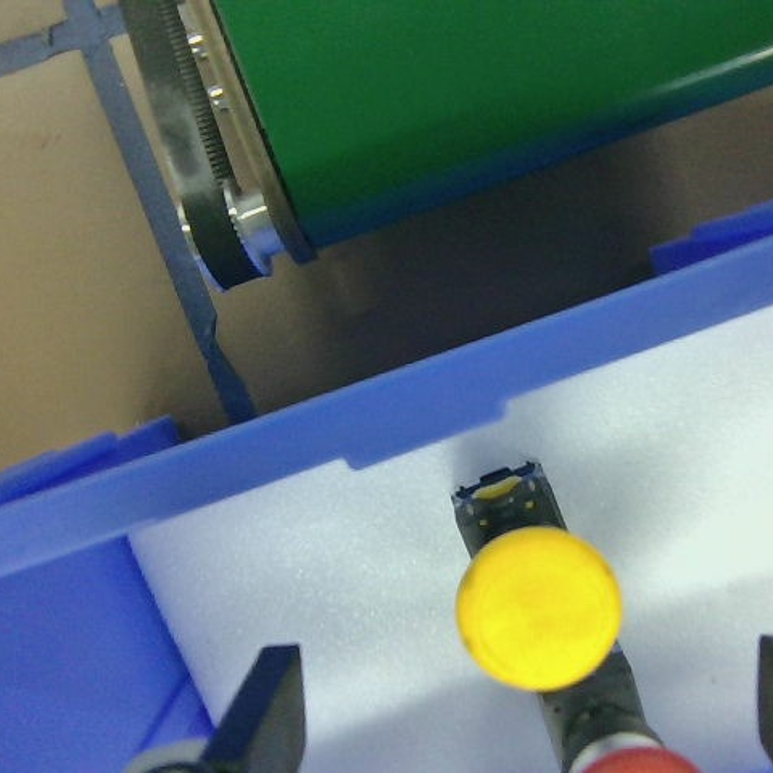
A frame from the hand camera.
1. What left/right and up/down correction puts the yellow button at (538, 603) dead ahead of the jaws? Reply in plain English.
3 mm right and 9 mm up to line up with the yellow button at (538, 603).
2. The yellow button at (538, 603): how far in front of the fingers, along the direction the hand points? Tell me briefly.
9 mm more.
